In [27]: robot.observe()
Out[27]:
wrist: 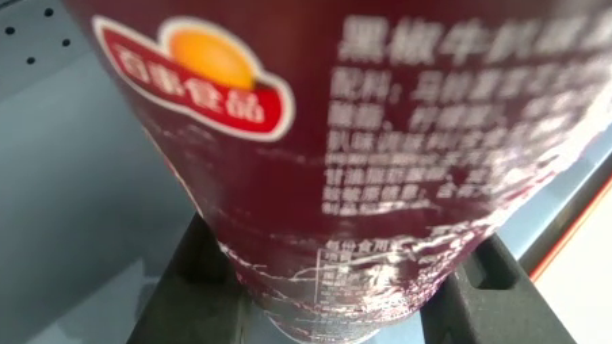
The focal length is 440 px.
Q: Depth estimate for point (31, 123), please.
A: About 265 mm
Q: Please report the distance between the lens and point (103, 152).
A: About 258 mm
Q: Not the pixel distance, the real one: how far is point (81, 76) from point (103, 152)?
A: About 66 mm
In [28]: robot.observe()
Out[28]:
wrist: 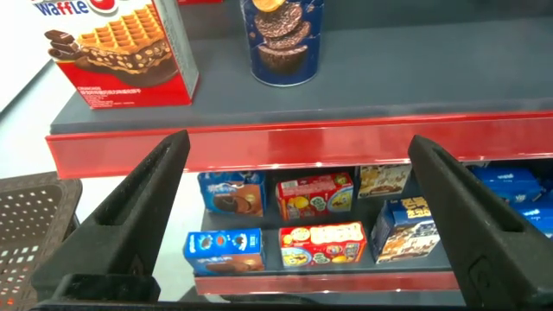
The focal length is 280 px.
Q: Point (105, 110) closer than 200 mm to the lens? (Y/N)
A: N
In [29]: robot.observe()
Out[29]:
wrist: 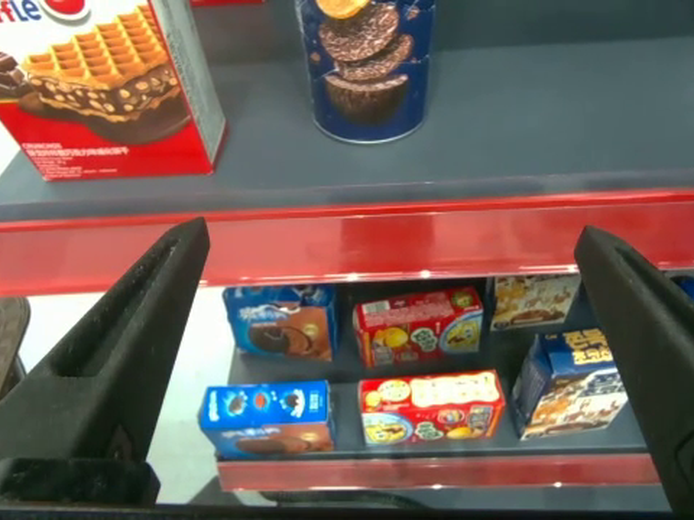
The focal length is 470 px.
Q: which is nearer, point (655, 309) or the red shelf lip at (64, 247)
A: Point (655, 309)
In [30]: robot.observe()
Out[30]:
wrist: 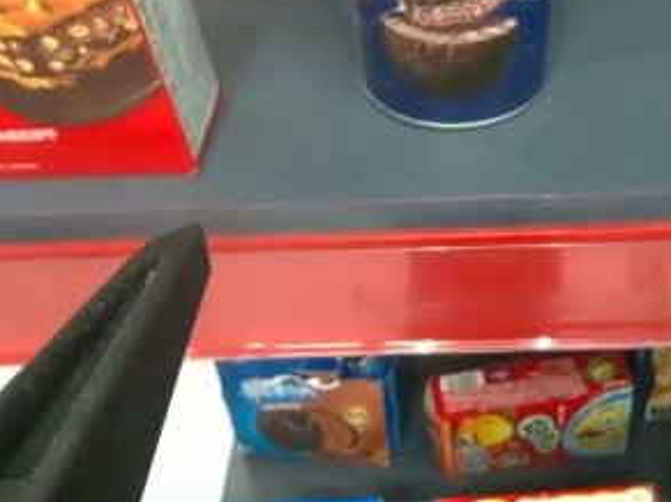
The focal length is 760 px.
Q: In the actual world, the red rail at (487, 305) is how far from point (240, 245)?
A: About 80 mm
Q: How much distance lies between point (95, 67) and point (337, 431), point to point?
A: About 405 mm
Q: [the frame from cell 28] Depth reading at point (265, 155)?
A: About 249 mm
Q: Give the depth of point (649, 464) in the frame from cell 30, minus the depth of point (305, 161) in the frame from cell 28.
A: 294 mm
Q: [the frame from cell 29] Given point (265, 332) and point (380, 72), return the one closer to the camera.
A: Point (380, 72)
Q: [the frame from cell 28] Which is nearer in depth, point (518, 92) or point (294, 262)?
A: Point (518, 92)
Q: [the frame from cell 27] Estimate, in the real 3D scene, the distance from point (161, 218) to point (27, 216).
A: About 72 mm
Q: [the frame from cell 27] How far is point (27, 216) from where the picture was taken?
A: About 234 mm
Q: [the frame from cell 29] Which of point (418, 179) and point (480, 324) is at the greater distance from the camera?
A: Point (480, 324)
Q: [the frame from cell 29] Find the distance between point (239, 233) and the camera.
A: About 245 mm
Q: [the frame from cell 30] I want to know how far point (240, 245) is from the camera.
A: About 242 mm
